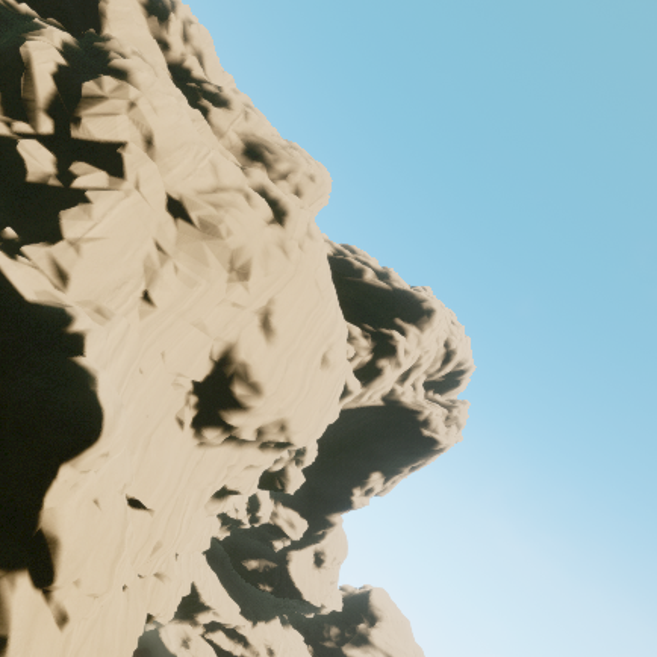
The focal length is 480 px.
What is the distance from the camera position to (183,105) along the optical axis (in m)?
28.6

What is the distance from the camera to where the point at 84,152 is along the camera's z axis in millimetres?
19315

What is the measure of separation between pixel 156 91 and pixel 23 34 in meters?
5.06

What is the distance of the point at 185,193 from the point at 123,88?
480cm

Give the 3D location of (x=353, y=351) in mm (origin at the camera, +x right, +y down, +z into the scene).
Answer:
(2263, 2146, 41186)

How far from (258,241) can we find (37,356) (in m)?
12.8

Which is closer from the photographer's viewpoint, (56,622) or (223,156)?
(56,622)

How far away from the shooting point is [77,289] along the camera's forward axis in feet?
45.1

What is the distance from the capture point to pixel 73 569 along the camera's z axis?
988 centimetres

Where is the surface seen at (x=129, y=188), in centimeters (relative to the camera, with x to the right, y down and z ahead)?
(-737, -514, 1913)

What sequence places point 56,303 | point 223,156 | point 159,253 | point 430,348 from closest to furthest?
point 56,303 → point 159,253 → point 223,156 → point 430,348

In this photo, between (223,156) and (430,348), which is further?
(430,348)

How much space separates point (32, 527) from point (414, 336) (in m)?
39.2

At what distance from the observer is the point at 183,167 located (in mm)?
22575

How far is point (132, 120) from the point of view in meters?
21.2

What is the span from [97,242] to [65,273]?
206cm

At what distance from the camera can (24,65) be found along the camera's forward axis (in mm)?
19295

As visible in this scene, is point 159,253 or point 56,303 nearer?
point 56,303

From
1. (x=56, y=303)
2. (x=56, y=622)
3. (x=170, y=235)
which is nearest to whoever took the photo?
(x=56, y=622)

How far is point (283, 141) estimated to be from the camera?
126 ft

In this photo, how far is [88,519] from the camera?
1084 cm

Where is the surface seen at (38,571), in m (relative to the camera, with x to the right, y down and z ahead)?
(-5.78, 4.91, 9.69)

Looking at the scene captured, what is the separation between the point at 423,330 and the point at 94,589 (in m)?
39.9
